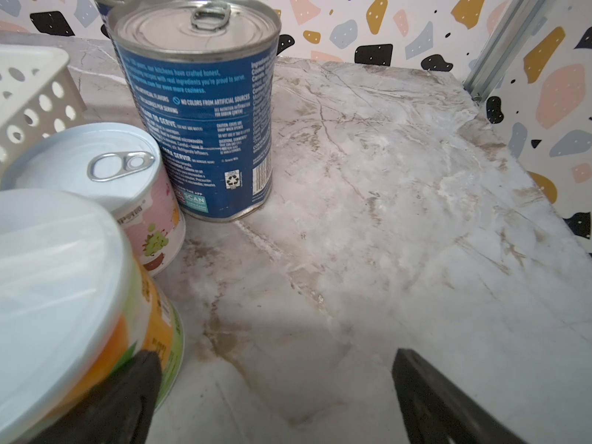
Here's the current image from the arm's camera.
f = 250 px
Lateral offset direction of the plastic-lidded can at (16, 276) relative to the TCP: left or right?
left
